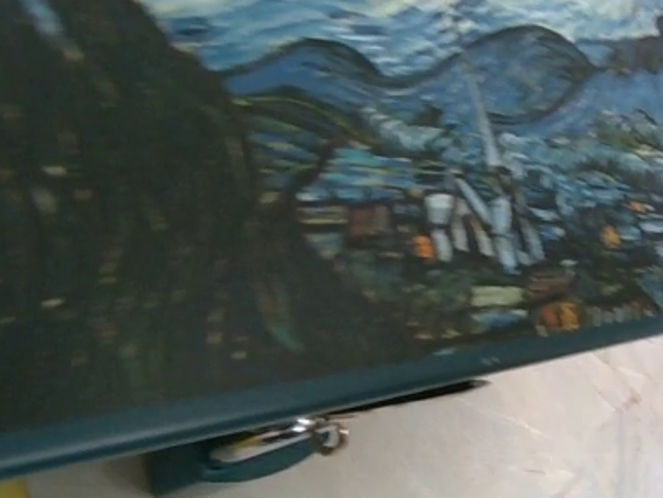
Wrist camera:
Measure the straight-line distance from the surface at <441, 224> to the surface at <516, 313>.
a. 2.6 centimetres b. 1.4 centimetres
b. 1.4 centimetres
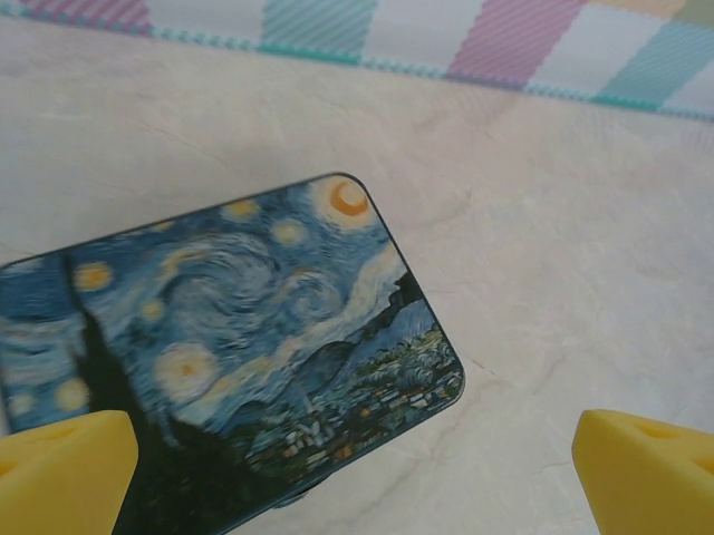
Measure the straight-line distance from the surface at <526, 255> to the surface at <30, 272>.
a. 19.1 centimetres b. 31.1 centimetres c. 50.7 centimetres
b. 31.1 centimetres
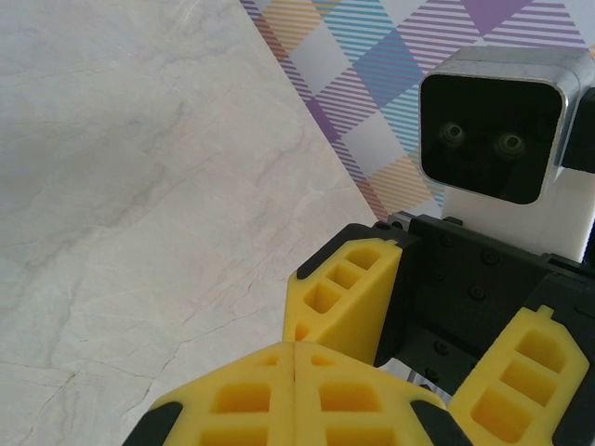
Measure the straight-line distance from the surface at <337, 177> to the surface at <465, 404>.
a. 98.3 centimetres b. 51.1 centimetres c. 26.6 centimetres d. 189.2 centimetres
b. 51.1 centimetres
